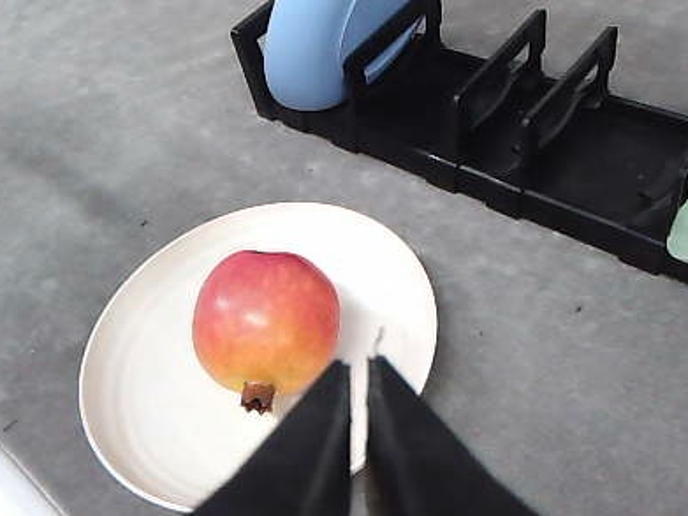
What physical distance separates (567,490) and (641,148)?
23.4 cm

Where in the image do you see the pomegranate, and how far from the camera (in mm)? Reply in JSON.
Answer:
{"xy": [264, 323], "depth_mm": 396}

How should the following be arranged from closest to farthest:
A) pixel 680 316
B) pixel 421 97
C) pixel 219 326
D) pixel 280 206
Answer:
pixel 219 326
pixel 680 316
pixel 280 206
pixel 421 97

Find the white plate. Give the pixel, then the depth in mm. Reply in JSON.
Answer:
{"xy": [159, 435], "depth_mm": 436}

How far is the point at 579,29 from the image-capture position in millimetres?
612

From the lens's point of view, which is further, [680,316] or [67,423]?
[67,423]

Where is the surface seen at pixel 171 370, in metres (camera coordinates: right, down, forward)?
(-0.099, 0.064, 0.465)

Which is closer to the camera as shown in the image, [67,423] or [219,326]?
[219,326]

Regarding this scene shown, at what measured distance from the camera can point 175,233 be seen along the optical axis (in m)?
0.55

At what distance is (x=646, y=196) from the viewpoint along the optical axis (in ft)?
1.57

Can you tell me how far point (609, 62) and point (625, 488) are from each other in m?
0.27

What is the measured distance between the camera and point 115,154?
24.32 inches

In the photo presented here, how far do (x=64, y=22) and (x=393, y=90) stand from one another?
0.38 metres

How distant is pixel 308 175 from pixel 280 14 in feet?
0.44

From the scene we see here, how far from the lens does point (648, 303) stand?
1.453 feet

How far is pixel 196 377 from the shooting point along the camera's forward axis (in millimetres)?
461

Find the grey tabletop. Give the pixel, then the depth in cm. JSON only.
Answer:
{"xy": [97, 74], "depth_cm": 69.8}

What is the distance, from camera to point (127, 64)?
70.0cm

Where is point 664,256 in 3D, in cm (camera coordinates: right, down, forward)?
(17.7, -0.1, 43.9)

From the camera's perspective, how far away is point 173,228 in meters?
0.55
